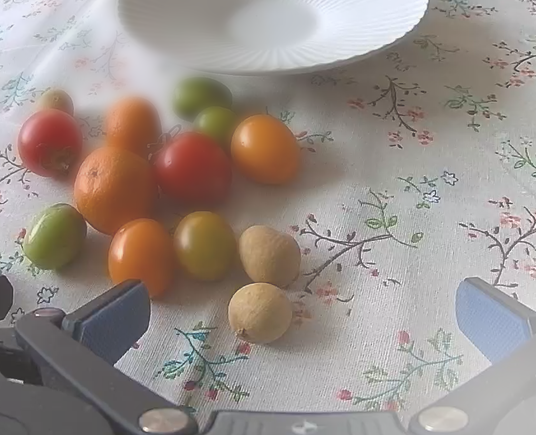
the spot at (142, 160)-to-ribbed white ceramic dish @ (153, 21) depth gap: 2.5 inches
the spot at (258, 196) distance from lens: 9.1 inches
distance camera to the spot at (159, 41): 10.2 inches
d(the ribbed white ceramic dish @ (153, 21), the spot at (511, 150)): 9.1 inches
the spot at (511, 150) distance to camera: 9.3 inches
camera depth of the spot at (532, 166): 9.0 inches
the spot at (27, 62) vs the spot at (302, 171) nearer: The spot at (302, 171)
